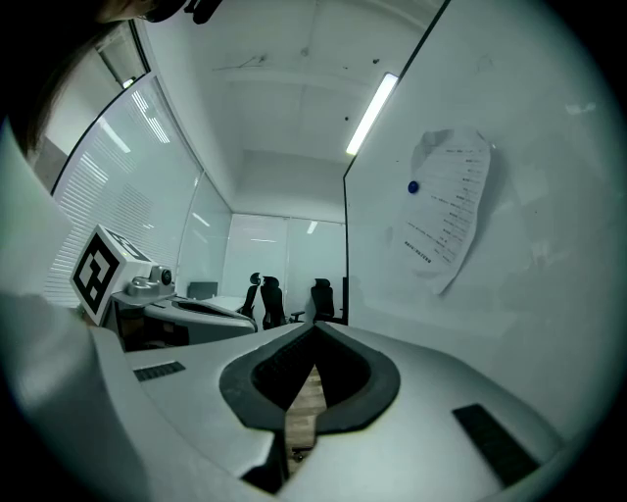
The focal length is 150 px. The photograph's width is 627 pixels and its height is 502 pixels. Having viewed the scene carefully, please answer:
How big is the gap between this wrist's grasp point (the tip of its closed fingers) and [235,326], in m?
0.066

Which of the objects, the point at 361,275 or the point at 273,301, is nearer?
the point at 361,275

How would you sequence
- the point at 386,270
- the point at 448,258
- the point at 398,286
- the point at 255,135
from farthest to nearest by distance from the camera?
the point at 255,135 > the point at 386,270 > the point at 398,286 > the point at 448,258

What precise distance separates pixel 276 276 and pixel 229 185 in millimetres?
1849

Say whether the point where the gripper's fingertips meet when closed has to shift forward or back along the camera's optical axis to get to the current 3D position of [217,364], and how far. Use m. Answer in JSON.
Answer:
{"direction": "back", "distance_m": 0.065}

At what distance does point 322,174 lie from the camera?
301.0 centimetres

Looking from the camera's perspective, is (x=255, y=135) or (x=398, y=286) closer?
(x=398, y=286)

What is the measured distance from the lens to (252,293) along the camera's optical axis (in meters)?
2.031

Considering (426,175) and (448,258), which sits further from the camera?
(426,175)

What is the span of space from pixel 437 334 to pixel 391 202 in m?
0.348

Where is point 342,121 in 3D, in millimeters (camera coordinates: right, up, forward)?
(462, 2188, 2039)

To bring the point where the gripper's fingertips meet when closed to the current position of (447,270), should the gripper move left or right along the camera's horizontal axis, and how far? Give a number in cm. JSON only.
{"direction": "right", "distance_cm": 24.3}

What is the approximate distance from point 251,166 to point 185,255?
230.7 cm

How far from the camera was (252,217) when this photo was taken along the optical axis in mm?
2724

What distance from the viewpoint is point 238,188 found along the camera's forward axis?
2689mm

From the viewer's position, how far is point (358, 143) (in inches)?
68.43

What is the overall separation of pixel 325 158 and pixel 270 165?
3.934ft

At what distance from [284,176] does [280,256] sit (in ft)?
5.409

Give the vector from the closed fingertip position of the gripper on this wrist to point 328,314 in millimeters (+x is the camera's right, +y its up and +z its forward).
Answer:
(244, -1097, 2375)

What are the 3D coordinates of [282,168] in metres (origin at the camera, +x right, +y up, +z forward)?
(-0.694, 1.724, 2.876)

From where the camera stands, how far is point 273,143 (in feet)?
8.376

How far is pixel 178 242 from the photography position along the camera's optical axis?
1252 mm

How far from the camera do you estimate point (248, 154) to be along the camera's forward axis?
276.9cm

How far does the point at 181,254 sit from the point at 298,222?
202.8cm

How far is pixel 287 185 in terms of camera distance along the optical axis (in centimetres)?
286.8

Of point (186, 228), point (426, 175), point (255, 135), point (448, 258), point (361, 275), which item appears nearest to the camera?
point (448, 258)

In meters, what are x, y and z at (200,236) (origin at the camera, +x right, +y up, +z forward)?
(-1.518, 0.164, 1.664)
